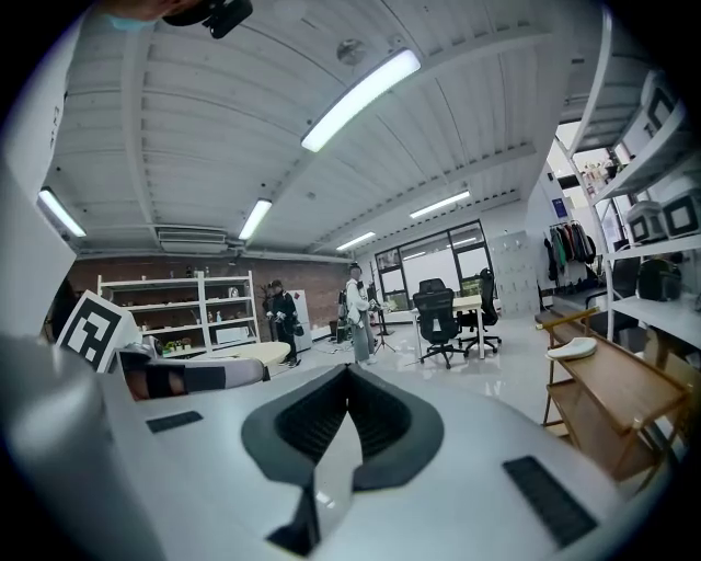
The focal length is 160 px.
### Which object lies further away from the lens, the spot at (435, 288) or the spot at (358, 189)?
The spot at (358, 189).

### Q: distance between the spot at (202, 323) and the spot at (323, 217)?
About 3.1 m.

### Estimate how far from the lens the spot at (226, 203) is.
About 2.1 m.

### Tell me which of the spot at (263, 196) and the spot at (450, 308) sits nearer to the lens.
The spot at (450, 308).

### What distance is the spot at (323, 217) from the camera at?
About 3.3 m.

